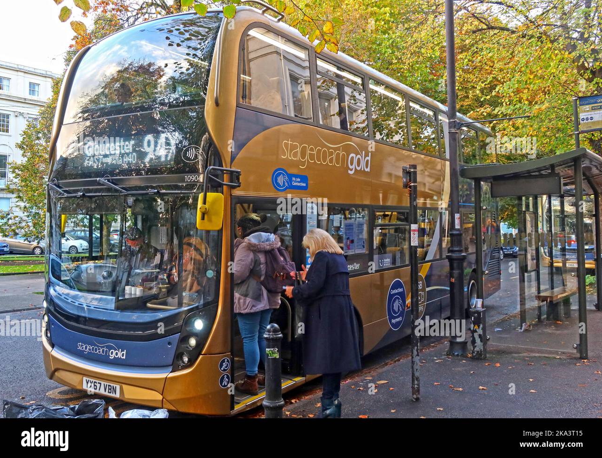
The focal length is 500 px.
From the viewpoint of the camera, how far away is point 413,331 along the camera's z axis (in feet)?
19.2

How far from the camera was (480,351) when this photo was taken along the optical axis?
7.96m

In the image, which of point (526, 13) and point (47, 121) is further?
point (47, 121)

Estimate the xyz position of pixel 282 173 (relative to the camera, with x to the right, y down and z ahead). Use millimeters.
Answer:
(-222, -653, 5895)

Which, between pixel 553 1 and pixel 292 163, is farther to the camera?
pixel 553 1

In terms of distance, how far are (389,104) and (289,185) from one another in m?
3.47

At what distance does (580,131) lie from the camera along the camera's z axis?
9.99 metres

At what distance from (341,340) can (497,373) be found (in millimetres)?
3681

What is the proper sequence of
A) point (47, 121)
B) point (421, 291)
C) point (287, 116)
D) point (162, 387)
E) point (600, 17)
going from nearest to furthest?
point (162, 387), point (287, 116), point (421, 291), point (600, 17), point (47, 121)

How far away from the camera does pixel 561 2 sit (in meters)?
12.6

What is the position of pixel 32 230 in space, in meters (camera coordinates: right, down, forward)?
(-12.03, 0.08, 22.55)

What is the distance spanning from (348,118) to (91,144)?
3.56 metres

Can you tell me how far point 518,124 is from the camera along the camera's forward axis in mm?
16032

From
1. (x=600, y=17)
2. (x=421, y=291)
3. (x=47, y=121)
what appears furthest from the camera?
(x=47, y=121)

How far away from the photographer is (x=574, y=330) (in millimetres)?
10076

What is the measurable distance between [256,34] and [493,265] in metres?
9.99

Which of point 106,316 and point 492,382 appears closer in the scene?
point 106,316

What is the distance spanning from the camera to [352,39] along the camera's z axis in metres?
18.1

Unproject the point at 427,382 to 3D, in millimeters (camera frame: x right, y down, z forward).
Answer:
(1706, 2074, 6771)

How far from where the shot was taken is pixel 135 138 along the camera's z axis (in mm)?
5249

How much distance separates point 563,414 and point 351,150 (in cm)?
423

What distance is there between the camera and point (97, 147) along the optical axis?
5.44 m

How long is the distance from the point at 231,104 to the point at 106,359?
9.42ft
